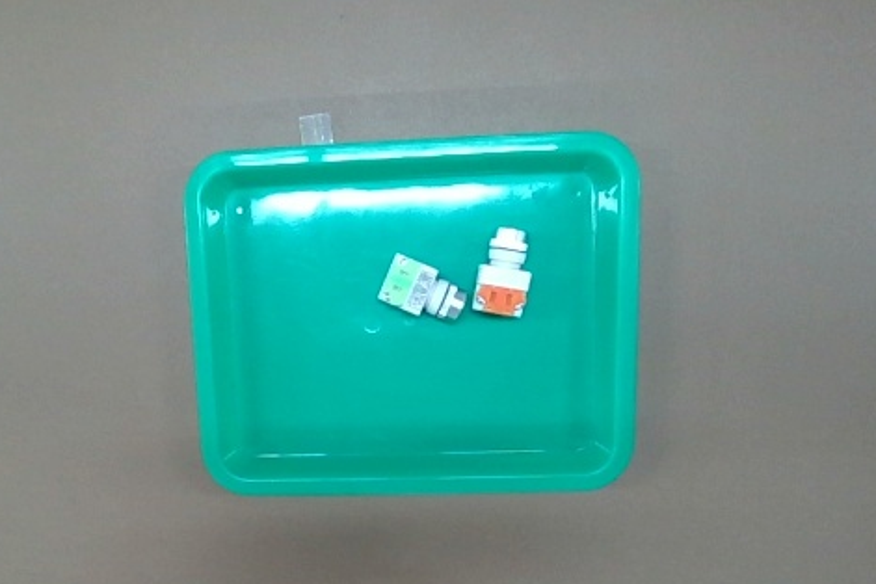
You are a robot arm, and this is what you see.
the green tray at [333, 393], width

Approximately 32.5 cm.

Tell me the distance from the viewpoint to the green tray at [333, 393].

Looks like 57.9 cm.

